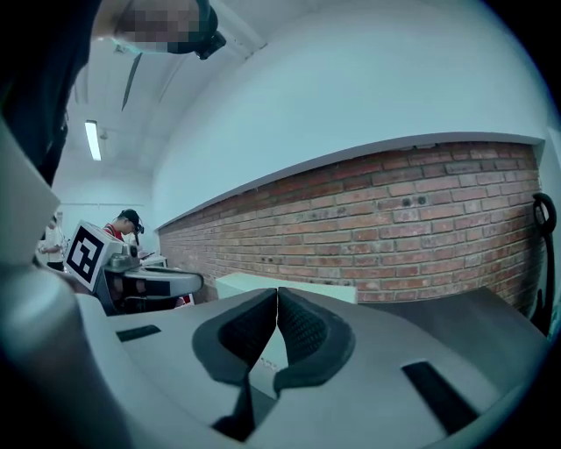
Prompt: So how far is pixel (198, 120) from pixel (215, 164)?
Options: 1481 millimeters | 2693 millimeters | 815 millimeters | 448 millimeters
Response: 815 millimeters

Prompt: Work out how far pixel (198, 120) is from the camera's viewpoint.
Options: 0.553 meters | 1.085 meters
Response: 1.085 meters

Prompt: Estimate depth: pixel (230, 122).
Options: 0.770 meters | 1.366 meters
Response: 0.770 meters

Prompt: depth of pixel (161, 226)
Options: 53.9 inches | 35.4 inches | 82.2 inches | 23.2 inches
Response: 82.2 inches

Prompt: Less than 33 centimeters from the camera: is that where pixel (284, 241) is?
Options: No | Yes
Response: No

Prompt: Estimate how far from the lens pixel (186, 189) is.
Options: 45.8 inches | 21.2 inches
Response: 45.8 inches

